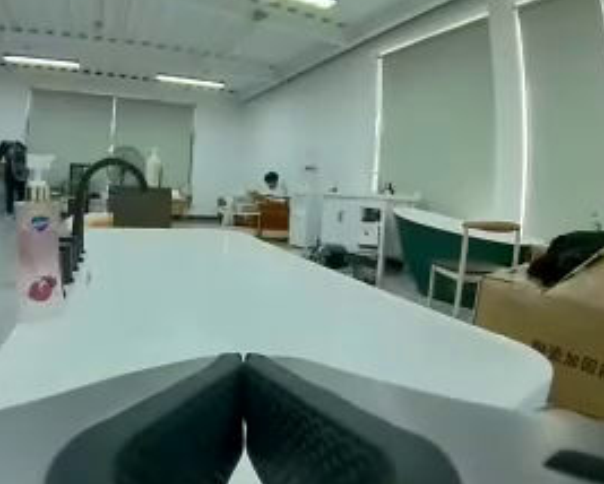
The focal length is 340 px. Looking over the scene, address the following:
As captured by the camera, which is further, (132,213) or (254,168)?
(254,168)

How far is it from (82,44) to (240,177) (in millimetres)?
3341

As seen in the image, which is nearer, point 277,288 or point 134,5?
point 277,288

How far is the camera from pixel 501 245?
2.262 m

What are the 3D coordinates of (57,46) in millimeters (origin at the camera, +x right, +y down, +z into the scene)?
(-3482, -2776, 3584)

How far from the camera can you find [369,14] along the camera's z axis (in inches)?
137.50

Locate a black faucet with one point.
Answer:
(82, 193)

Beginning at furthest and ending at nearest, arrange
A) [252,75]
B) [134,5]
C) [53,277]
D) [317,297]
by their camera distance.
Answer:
[252,75] → [134,5] → [317,297] → [53,277]

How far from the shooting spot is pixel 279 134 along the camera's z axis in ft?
17.733

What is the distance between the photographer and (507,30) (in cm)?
255.1

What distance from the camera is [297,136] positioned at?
5.171 m

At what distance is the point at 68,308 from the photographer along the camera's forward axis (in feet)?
1.729

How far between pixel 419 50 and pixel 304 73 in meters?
2.011

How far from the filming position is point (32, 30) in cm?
319.4

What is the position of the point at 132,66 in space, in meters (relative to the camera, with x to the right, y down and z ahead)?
(-2.507, -2.615, 4.241)

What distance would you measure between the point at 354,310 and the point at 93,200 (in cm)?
625.4

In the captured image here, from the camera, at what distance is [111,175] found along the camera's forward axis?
17.742 ft

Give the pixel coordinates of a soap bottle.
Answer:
[37, 245]

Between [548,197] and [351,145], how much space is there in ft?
7.866
